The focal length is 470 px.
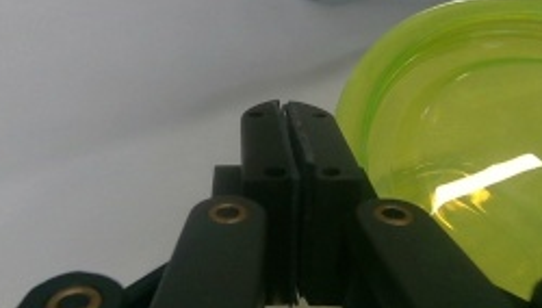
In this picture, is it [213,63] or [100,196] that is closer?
[100,196]

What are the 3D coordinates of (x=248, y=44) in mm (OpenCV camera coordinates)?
(-10, -45, 194)

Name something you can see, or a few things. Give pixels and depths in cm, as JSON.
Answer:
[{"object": "bowl", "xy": [540, 163], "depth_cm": 17.1}]

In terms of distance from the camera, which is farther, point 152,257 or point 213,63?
point 213,63

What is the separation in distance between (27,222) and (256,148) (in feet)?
0.304

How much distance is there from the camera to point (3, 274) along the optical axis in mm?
137

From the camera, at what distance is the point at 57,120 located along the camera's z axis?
0.167 m

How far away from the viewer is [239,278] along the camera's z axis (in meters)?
0.064

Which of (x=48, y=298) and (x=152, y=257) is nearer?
(x=48, y=298)

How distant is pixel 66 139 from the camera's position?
0.163 meters

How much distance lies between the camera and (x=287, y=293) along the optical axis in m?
0.089

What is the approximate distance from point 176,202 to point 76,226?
32mm

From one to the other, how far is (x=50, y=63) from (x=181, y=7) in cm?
5.9

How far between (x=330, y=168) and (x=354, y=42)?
0.125 m

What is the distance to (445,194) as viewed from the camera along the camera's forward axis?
0.161 m

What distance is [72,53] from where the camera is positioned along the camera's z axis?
0.184m

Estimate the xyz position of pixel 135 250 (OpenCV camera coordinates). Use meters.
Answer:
(-0.042, 0.030, 0.145)

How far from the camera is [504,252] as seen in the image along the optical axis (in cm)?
14.9
